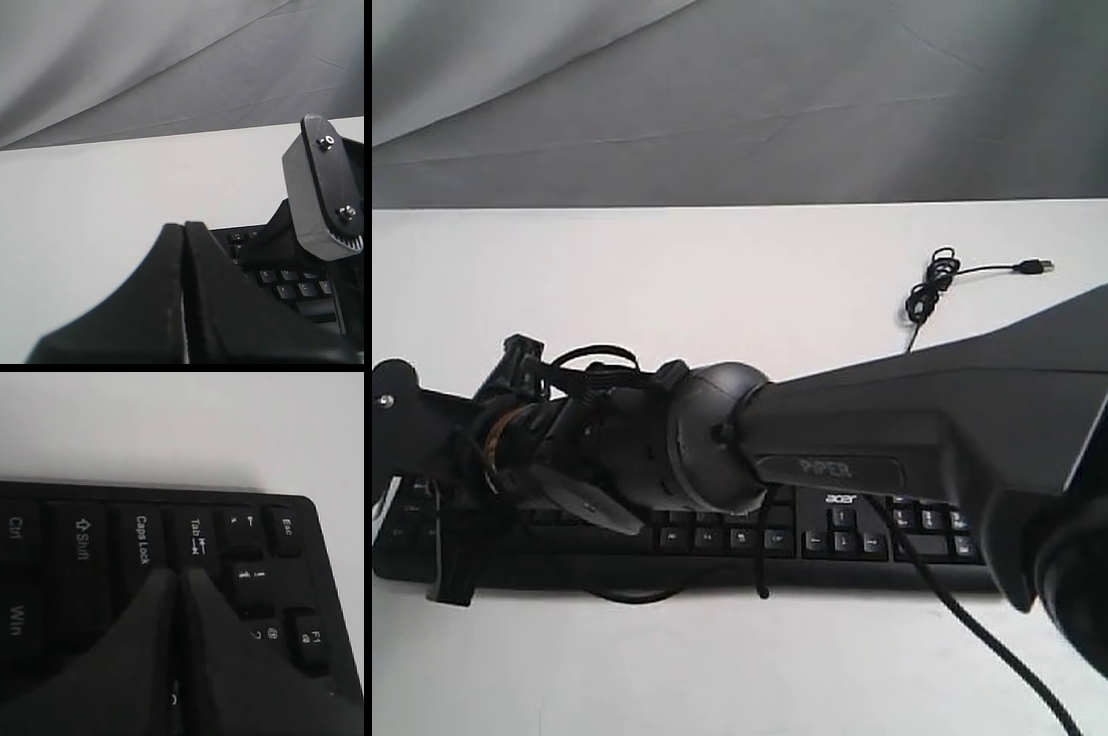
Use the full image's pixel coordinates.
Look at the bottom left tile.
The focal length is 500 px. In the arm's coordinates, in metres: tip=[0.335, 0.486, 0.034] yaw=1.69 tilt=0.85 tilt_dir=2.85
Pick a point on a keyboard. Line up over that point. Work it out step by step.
Keyboard: at (80, 542)
Spot straight below the gripper: (114, 646)
Gap right in the picture ≈ -0.019 m
Gap up in the picture ≈ 0.025 m
Picture right, in the arm's axes = (cos(yaw), sin(yaw)) = (cos(1.69), sin(1.69)) = (-0.119, 0.993)
Picture up, in the arm's axes = (-sin(yaw), cos(yaw)) = (-0.993, -0.119)
Move = gap right * picture right + gap up * picture up = -0.019 * (-0.119, 0.993) + 0.025 * (-0.993, -0.119) = (-0.023, -0.022) m
New position = tip + move = (0.335, 0.486) + (-0.023, -0.022) = (0.312, 0.464) m
Length of the move = sqrt((-0.023)^2 + (-0.022)^2) = 0.032 m
Lined up before the move (within 0.02 m)? 0.032 >= 0.02, so no
